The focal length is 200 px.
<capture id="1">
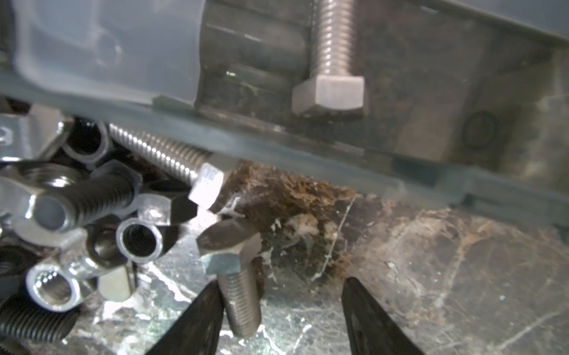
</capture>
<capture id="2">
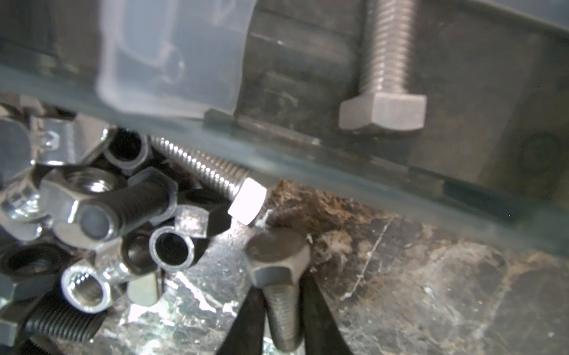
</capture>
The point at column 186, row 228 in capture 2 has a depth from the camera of 7.3cm.
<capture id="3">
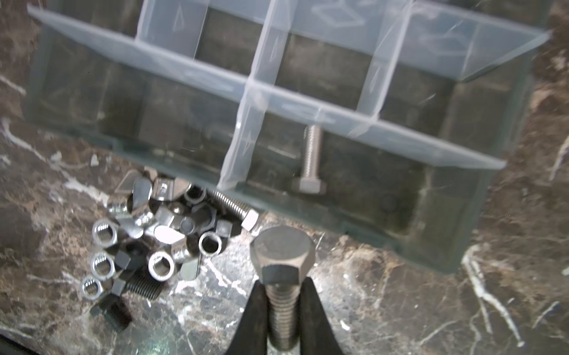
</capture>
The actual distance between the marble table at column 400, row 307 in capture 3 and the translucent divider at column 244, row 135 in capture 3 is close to 18.3cm.
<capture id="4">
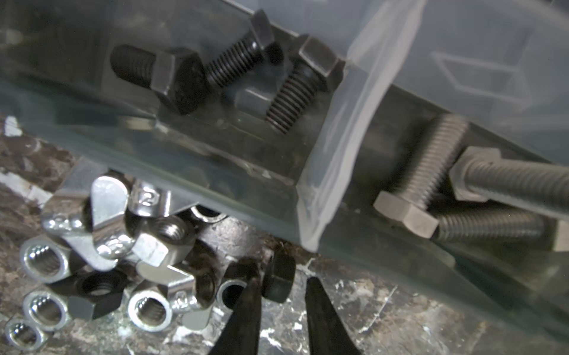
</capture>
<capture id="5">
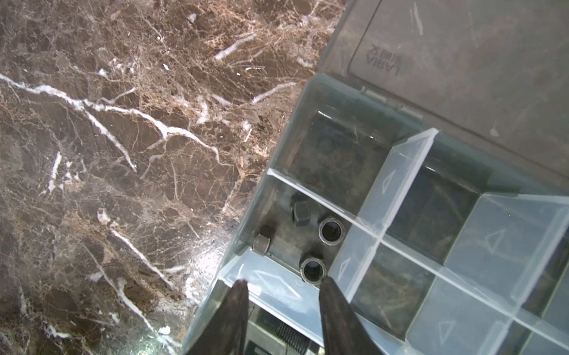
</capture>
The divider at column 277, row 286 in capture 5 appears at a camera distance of 13.9cm.
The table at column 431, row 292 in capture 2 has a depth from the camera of 9.5cm.
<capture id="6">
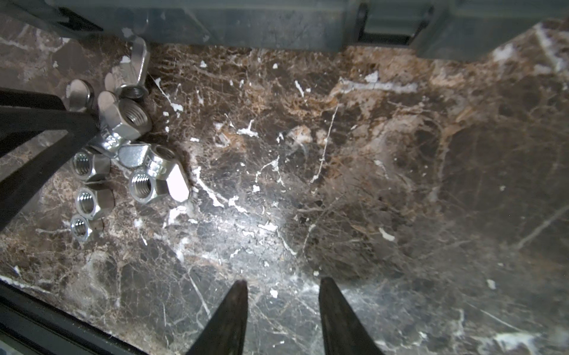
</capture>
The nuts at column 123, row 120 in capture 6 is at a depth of 13.1cm.
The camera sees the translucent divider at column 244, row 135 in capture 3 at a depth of 13.0cm.
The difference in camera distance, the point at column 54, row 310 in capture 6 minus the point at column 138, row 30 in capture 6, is 6.7cm.
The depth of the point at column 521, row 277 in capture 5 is 10.4cm.
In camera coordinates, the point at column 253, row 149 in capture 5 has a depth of 18.1cm.
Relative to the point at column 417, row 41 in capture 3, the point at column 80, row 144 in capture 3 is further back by 5.4cm.
